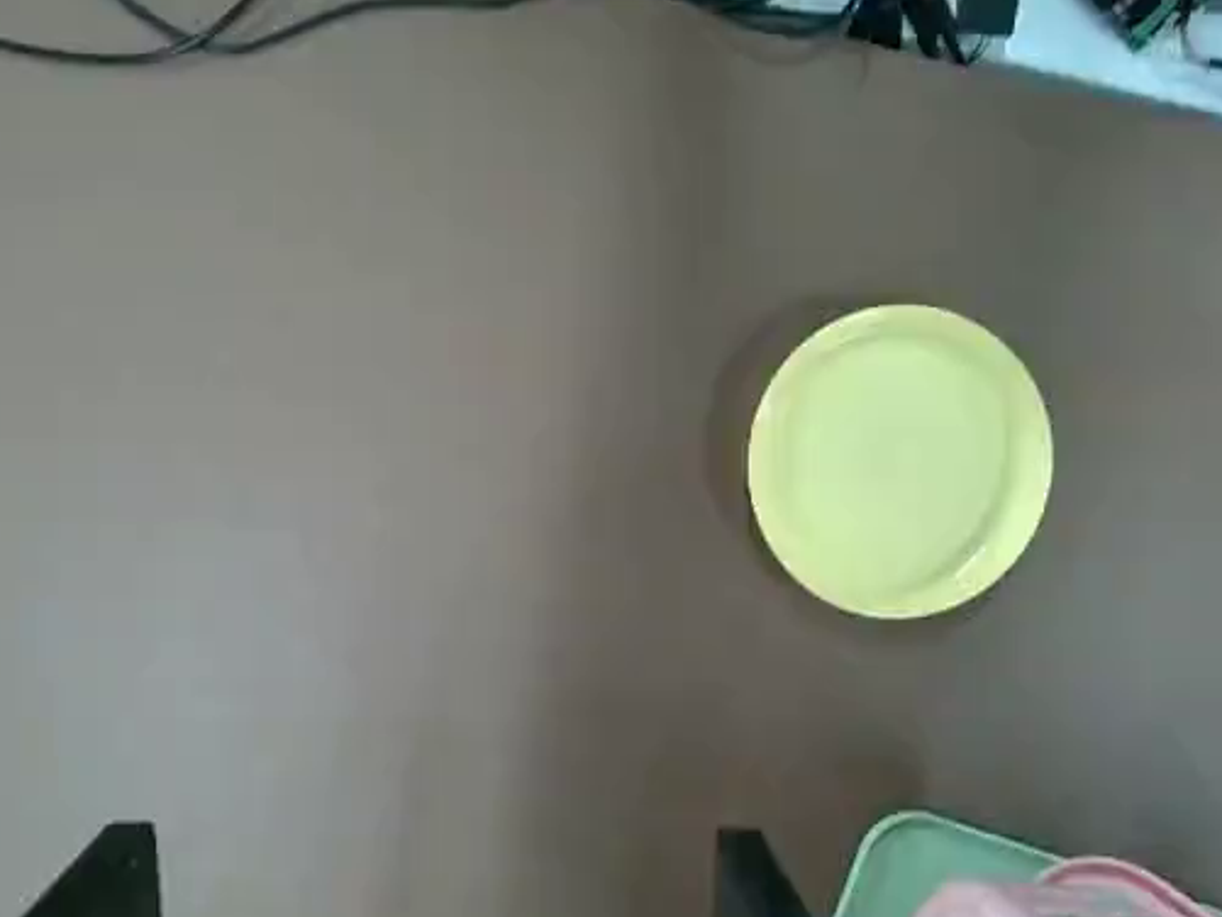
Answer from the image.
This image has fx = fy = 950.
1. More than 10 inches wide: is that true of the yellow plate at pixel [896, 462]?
no
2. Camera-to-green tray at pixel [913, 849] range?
23.2 inches
